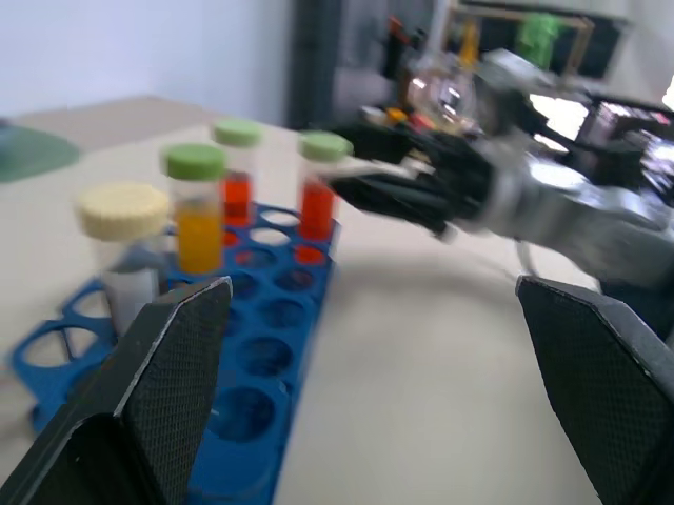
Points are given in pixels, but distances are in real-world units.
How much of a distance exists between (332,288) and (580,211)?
196 millimetres

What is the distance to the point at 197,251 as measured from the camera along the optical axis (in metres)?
0.260

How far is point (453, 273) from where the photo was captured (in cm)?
38.6

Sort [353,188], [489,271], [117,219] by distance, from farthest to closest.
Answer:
[489,271] > [353,188] > [117,219]

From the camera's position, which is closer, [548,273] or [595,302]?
[595,302]

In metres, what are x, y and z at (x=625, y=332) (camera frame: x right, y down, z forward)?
(0.047, 0.013, 0.067)

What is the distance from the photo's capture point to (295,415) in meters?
0.235

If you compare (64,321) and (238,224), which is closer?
(64,321)

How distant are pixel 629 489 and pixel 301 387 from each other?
20.3 cm

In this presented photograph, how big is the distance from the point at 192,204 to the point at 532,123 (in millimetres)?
237

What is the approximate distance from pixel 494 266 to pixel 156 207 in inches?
12.81

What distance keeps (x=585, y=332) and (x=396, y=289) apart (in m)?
0.278

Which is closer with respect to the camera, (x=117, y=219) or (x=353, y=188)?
(x=117, y=219)

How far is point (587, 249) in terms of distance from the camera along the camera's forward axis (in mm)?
307

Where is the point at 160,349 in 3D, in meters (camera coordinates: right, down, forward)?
(-0.028, 0.015, 0.065)

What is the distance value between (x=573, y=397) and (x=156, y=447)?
0.241 ft

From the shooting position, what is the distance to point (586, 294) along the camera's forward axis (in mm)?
80

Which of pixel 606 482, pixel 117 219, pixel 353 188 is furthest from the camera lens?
pixel 353 188

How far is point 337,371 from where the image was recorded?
10.48 inches

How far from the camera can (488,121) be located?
0.977 ft

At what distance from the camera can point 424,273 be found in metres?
0.380

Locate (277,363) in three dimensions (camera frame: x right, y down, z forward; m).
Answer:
(-0.031, 0.057, 0.217)

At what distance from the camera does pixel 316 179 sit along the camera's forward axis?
0.972 ft
